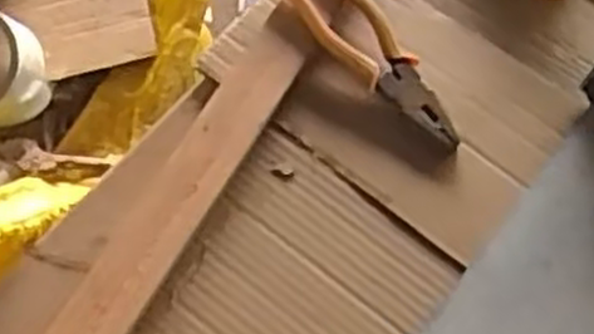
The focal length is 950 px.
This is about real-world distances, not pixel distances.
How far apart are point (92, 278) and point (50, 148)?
0.499ft

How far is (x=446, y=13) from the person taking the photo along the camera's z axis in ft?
2.392

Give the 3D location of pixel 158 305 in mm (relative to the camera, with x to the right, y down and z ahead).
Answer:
(-89, 90, 633)

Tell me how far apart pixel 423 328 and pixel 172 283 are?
167 millimetres

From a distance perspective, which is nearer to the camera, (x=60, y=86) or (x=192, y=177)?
(x=192, y=177)

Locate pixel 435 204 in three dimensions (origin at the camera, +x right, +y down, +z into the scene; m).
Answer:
(0.095, 0.025, 0.652)

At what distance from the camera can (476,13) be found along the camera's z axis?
28.36 inches

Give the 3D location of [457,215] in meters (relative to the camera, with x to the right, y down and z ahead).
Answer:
(0.110, 0.033, 0.649)

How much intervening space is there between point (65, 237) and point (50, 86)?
0.458 ft

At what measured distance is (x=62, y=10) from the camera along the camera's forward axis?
77.8 cm

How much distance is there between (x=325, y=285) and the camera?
2.097ft

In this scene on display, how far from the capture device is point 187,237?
2.121ft

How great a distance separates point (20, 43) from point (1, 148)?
0.081 meters

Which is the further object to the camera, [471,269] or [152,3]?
[152,3]

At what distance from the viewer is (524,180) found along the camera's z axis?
2.176ft

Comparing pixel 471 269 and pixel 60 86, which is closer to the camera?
pixel 471 269

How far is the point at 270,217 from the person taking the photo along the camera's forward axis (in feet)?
2.154

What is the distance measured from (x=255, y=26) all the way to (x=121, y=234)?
0.592 feet

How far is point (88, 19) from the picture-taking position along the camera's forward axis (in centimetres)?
77.4

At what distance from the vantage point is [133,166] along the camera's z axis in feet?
2.214
